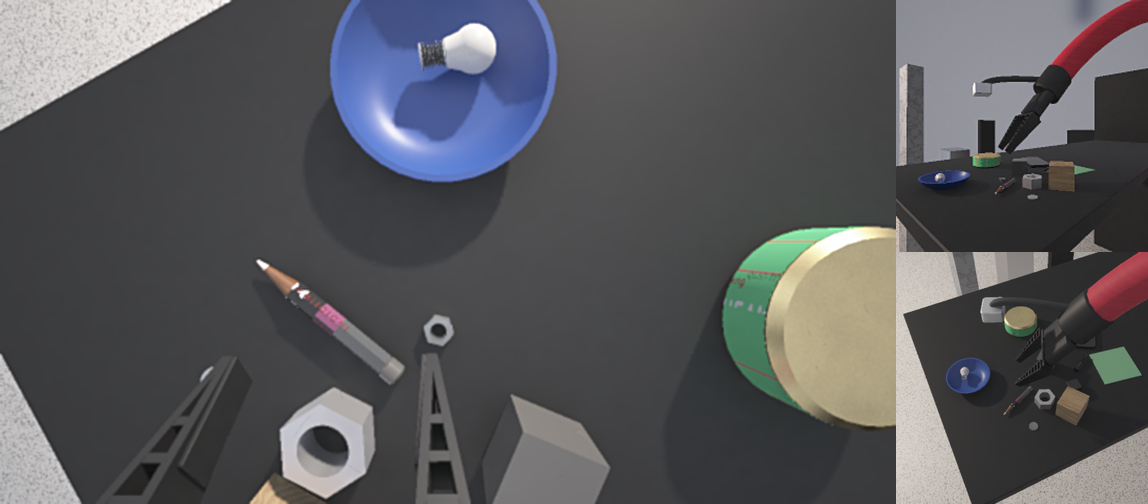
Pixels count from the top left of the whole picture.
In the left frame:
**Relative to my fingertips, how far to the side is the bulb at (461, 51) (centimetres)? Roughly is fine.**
4 centimetres to the right

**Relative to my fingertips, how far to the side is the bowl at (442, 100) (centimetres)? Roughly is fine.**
3 centimetres to the right

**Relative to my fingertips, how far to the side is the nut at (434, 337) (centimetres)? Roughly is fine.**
3 centimetres to the right

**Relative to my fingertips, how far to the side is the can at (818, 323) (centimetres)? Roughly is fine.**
19 centimetres to the right

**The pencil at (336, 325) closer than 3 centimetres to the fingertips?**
no

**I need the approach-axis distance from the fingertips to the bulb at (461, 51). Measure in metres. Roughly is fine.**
around 0.12 metres

